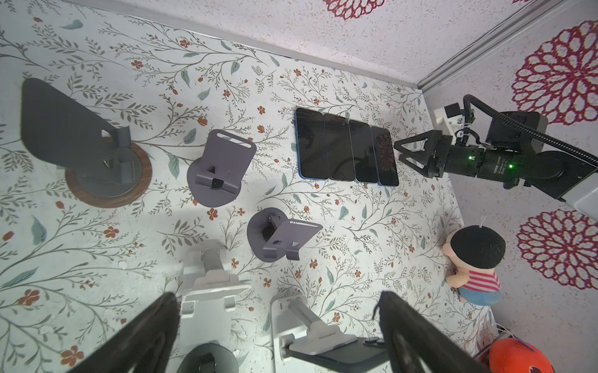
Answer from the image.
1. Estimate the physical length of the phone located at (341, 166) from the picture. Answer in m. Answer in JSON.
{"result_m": 0.147}
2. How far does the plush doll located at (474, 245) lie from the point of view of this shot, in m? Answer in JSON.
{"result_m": 0.490}
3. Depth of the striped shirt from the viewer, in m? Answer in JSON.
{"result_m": 0.480}
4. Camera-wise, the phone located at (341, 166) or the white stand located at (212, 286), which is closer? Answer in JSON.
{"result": "white stand"}
